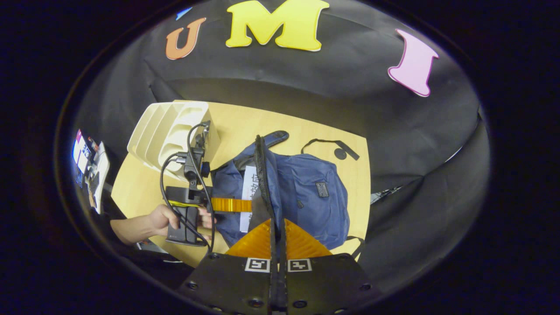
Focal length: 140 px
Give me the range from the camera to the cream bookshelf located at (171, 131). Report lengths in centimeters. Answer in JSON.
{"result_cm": 35.4}
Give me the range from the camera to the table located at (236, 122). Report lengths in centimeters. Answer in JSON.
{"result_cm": 61.0}
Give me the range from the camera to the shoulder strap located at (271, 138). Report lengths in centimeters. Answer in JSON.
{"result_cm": 54.8}
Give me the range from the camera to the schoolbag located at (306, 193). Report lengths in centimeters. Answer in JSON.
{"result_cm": 41.2}
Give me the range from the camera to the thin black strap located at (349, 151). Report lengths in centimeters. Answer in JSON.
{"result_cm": 55.5}
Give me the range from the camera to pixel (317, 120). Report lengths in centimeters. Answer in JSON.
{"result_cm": 60.7}
